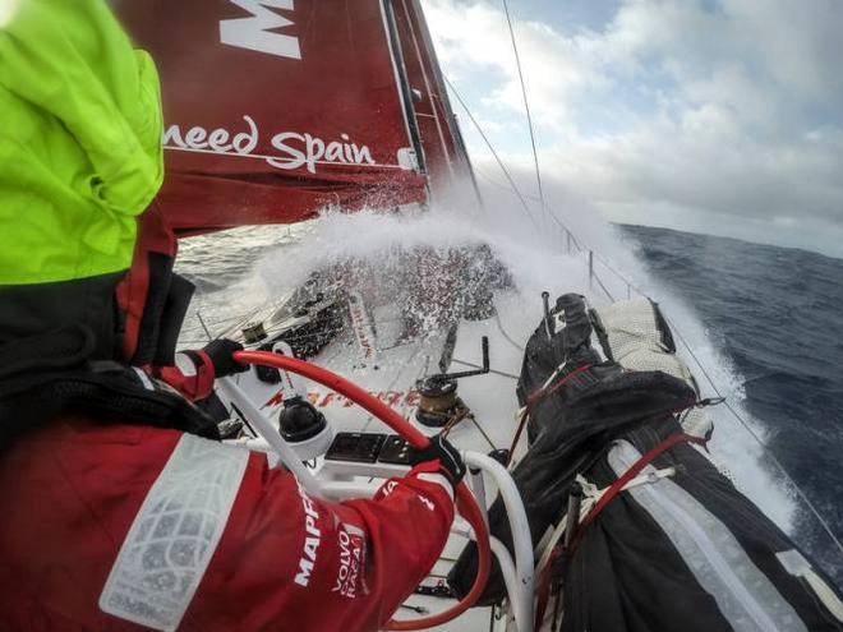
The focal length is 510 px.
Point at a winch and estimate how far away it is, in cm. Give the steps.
Position in the image: (446, 393)
Edges: (419, 421), (488, 338)
Size in the image = sqrt((488 - 419)**2 + (421 - 338)**2) = 108 px
Real size ~ 45.0 cm
Distance from the camera = focal length * real size / size in the image = 510 * 45.0 / 108 = 212.5 cm
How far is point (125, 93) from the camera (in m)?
0.762
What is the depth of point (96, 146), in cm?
73.2
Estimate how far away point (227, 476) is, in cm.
79.2
